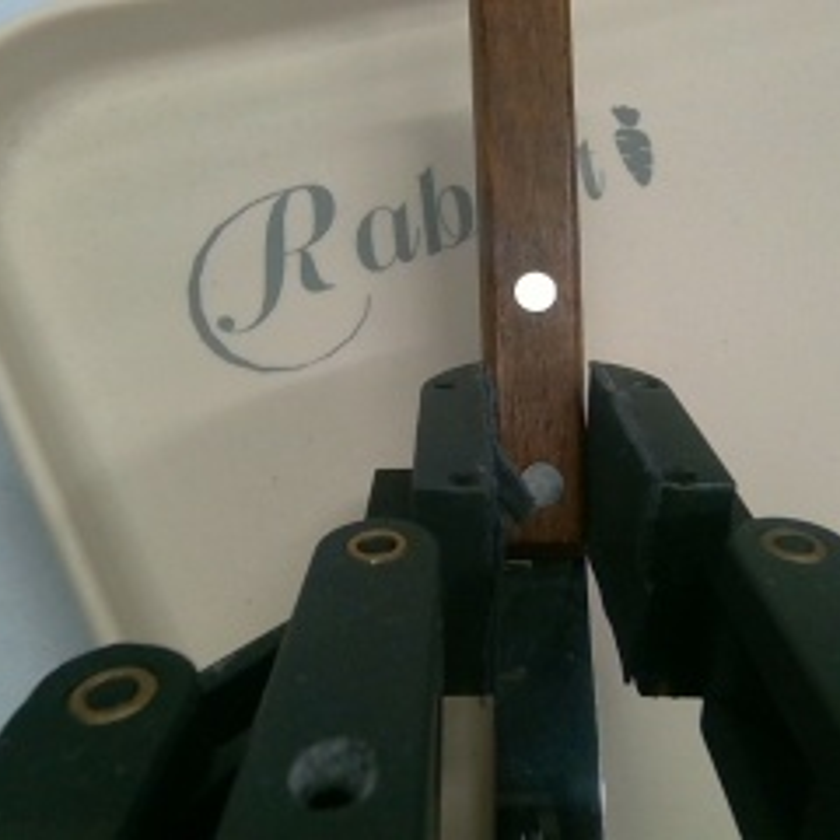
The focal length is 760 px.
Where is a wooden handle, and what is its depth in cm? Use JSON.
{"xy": [526, 264], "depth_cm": 10.1}
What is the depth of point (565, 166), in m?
0.10
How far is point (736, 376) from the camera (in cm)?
14.6
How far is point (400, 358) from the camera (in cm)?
12.8
